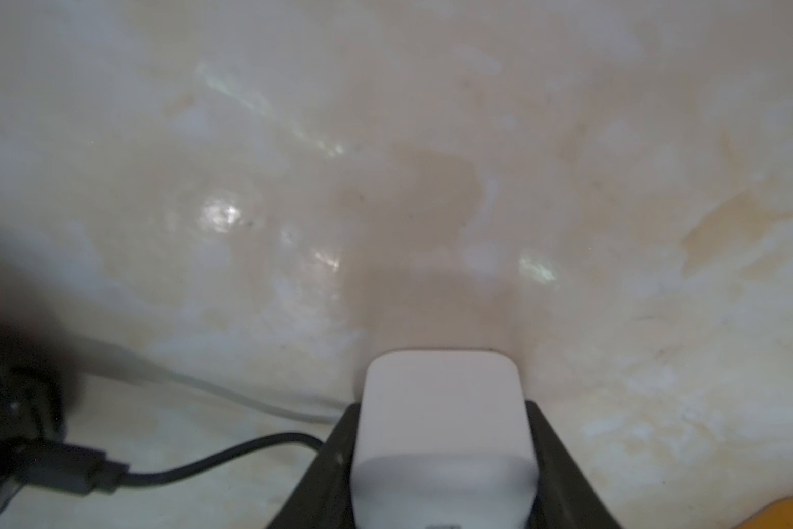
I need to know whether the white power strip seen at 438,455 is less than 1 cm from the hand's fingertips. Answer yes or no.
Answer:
No
